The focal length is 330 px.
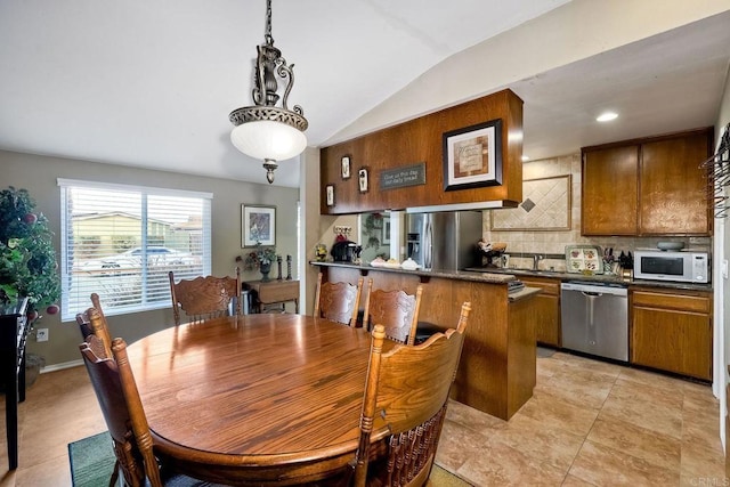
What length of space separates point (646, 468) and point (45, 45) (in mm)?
4336

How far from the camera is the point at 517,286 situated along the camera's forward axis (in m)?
2.64

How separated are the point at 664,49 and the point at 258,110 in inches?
88.2

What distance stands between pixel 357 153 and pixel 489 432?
273 centimetres

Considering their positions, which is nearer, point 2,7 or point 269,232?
point 2,7

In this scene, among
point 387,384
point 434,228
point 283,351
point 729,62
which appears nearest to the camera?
point 387,384

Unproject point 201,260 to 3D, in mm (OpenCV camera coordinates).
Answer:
(-2130, 223, 4289)

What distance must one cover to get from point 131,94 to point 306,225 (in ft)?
6.28

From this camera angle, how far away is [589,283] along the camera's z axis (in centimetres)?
352

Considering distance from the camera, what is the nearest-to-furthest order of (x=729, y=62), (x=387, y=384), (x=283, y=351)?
(x=387, y=384) → (x=283, y=351) → (x=729, y=62)

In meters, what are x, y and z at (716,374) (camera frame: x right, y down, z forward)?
(2.84, 1.06, 2.66)

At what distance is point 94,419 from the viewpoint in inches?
96.0

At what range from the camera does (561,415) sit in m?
2.43

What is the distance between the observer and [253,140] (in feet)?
5.57

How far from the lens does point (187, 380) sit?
128 cm

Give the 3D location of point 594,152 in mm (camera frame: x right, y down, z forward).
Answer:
(2642, -1049, 3789)

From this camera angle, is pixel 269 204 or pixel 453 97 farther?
pixel 269 204

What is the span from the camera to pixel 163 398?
1131 mm

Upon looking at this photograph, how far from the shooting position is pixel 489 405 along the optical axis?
2457mm

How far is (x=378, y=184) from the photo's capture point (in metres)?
3.28

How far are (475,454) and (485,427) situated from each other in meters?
0.34

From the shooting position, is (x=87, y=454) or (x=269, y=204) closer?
(x=87, y=454)

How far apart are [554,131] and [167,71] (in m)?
3.43
